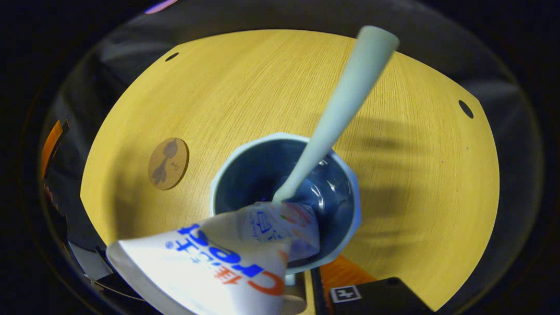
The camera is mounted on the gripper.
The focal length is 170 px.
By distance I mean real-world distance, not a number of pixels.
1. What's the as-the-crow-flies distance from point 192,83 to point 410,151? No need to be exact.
about 381 millimeters
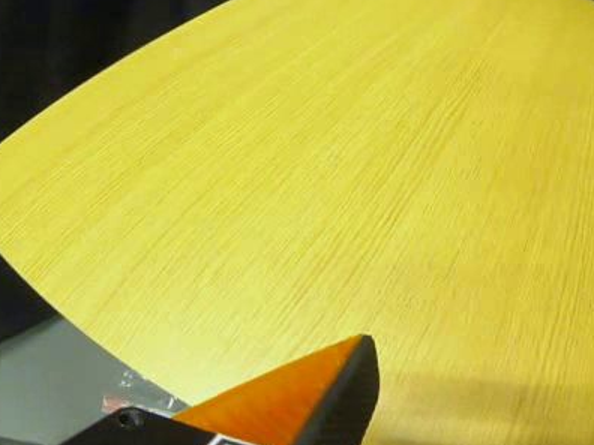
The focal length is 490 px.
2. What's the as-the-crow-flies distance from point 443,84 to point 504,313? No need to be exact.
about 260 millimeters
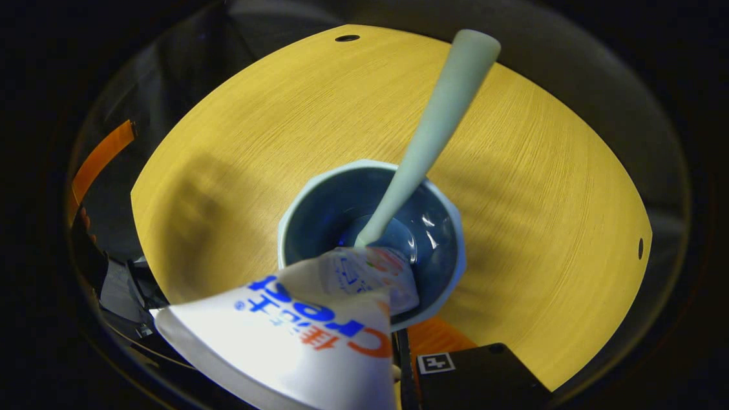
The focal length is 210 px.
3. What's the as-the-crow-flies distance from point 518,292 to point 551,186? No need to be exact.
about 153 millimeters
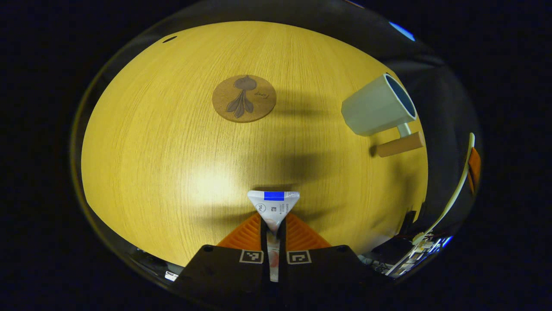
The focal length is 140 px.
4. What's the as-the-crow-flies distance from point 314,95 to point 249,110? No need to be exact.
about 110 millimeters
